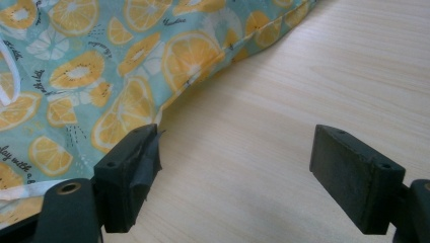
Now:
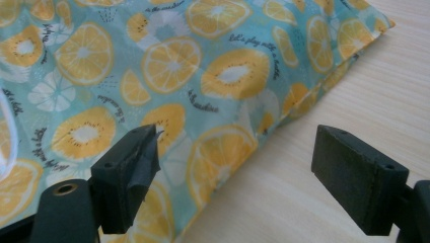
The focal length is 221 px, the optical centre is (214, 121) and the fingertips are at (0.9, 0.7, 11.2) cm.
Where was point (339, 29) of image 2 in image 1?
out of view
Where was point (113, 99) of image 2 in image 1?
[101, 43]
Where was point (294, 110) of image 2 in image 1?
[257, 35]
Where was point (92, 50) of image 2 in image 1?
[79, 3]
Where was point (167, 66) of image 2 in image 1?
[146, 10]
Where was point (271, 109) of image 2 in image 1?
[233, 27]
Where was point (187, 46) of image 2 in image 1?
out of view
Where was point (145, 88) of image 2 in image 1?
[128, 30]
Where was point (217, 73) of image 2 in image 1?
[185, 3]
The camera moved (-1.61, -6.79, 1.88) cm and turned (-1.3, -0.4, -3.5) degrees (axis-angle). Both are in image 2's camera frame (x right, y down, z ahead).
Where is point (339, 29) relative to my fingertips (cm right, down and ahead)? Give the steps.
In image 1: out of view, so can't triangulate
Depth: about 22.9 cm
Right of the camera = (x - centre x) * depth / focal length = (339 - 214) * 22.9 / 221 = 13.0 cm
Down from the camera = (y - centre y) * depth / focal length = (29 - 121) * 22.9 / 221 = -9.5 cm
From the fingertips = (right, down, depth) - fingertips = (13.0, -9.5, 22.9) - (0.9, 0.7, 11.2) = (12.1, -10.2, 11.7) cm
Between the fingers? no
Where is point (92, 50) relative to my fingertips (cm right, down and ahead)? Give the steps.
In image 1: (79, 3)
Lens distortion: small
Corrected for the turn = (79, 3) rotated by (1.3, 0.4, 3.5) degrees = (87, -11)
Parallax in y = -11 - 50 = -61 px
Pixels from centre = -11 - 121 = -132 px
Depth = (focal length * move down - pixels from centre * move ahead) / parallax = (221 * (-6.79) - (-132) * 1.88) / (-61) = (-1500.59 - (-248.16)) / (-61) = -1252.43 / (-61) = 20.5 cm
Right of the camera = (x - centre x) * depth / focal length = (92 - 214) * 20.5 / 221 = -11.3 cm
Down from the camera = (y - centre y) * depth / focal length = (50 - 121) * 20.5 / 221 = -6.6 cm
From the fingertips = (right, down, depth) - fingertips = (-11.3, -6.6, 20.5) - (0.9, 0.7, 11.2) = (-12.2, -7.3, 9.3) cm
Between the fingers? no
